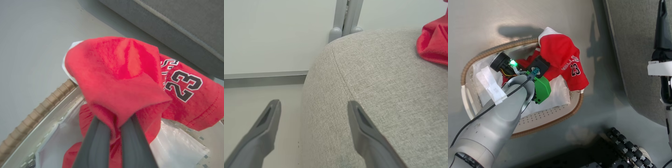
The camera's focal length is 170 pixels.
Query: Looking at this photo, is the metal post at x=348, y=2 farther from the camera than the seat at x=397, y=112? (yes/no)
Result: Yes
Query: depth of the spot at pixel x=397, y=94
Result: It's roughly 6.3 inches from the lens.
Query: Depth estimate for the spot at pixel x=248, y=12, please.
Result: I'd estimate 16.4 inches.
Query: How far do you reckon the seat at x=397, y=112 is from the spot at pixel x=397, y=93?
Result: Roughly 0.8 inches in a straight line.
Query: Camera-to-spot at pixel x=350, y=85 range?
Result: About 7.4 inches.
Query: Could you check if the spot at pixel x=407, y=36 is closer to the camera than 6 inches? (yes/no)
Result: No
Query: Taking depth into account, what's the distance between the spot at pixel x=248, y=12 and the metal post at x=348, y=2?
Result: Estimated: 10.9 inches.
